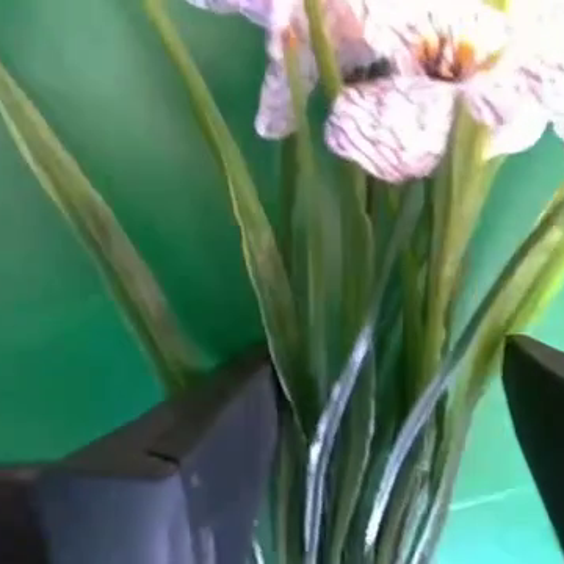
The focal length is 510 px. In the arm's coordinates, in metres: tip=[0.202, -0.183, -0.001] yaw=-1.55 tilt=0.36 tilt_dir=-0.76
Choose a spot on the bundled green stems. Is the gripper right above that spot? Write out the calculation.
Bundled green stems: at (356, 394)
Going straight down, the gripper lands at: (386, 364)
Gap right in the image ≈ -0.009 m
Gap up in the image ≈ -0.004 m
Image right, in the arm's axes = (cos(yaw), sin(yaw)) = (cos(-1.55), sin(-1.55)) = (0.021, -1.000)
Image up, in the arm's axes = (-sin(yaw), cos(yaw)) = (1.000, 0.021)
Move = gap right × image right + gap up × image up = -0.009 × (0.021, -1.000) + (-0.004) × (1.000, 0.021) = (-0.004, 0.009) m
Target = tip + move = (0.202, -0.183) + (-0.004, 0.009) = (0.198, -0.174) m
Distance to move = √((-0.004)² + 0.009²) = 0.010 m
Lined up (within 0.02 m)? 0.010 < 0.02, so yes
